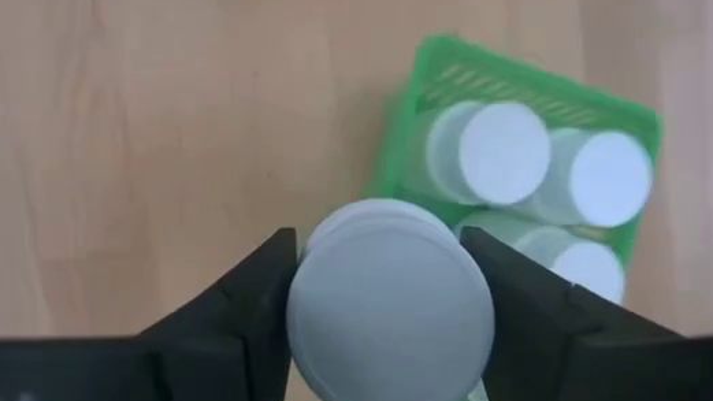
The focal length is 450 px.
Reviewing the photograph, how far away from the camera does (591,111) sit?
0.189 meters

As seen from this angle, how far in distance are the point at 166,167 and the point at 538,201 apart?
0.157m

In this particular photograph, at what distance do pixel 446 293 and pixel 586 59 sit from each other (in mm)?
228

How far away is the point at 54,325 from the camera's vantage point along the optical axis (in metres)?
0.188

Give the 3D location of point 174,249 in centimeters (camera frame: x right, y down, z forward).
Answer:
(-8.4, 2.3, 19.9)

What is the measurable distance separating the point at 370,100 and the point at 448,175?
0.252 ft

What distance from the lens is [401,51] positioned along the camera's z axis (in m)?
0.220

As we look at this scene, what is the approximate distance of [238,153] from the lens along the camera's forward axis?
7.98 inches

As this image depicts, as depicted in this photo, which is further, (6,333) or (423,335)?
(6,333)

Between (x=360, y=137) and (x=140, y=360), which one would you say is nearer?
(x=140, y=360)

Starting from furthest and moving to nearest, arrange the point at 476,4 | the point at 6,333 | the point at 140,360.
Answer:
the point at 476,4, the point at 6,333, the point at 140,360

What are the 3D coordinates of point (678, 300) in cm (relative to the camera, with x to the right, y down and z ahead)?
(20.0, 6.2, 29.3)

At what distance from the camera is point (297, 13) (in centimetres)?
20.3

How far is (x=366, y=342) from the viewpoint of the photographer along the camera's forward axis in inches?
2.97

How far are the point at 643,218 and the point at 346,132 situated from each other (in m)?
0.191

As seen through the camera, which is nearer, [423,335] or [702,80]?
[423,335]

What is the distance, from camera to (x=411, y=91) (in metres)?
0.161

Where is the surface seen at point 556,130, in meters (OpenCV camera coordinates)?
(0.079, -0.028, 0.180)

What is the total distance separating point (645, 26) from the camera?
260 mm

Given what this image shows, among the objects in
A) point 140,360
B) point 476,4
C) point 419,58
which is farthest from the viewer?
point 476,4

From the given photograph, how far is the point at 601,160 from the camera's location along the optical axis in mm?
170

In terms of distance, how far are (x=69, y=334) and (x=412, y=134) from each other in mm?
173

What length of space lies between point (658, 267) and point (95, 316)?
31.6 centimetres
